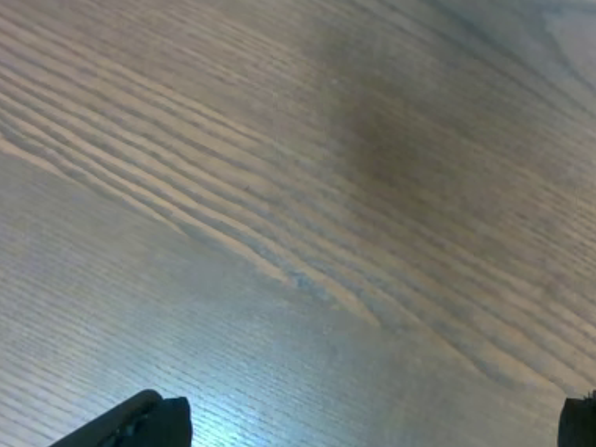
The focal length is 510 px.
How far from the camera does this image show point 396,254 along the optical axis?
0.330 m

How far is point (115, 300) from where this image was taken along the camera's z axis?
331 millimetres

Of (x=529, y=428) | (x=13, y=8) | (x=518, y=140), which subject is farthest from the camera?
(x=13, y=8)

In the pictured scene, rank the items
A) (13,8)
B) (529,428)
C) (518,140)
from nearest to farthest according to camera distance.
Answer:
1. (529,428)
2. (518,140)
3. (13,8)

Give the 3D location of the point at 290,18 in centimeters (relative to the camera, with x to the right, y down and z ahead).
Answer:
(-0.3, -14.0, 35.7)

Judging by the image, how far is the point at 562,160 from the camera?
336 mm

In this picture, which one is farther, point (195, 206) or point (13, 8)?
point (13, 8)

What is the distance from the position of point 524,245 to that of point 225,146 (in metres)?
0.210

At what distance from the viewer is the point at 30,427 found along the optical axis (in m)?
0.322

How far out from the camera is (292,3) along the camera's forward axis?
35.8 centimetres

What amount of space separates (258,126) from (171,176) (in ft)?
0.209

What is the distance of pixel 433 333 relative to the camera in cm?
32.1

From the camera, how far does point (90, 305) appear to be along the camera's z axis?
1.087 feet

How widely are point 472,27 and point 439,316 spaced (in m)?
0.205

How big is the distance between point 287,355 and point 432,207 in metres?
0.134

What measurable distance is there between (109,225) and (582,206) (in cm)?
31.4

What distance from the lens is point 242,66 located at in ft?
1.156

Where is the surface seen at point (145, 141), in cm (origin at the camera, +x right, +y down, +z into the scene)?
(-9.6, -5.2, 34.6)

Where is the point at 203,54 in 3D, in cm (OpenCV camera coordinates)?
(-6.1, -11.2, 35.4)

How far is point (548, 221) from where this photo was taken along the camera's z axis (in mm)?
330

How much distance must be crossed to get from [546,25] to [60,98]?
0.335m

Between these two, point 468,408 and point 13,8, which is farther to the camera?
point 13,8

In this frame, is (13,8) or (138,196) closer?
(138,196)
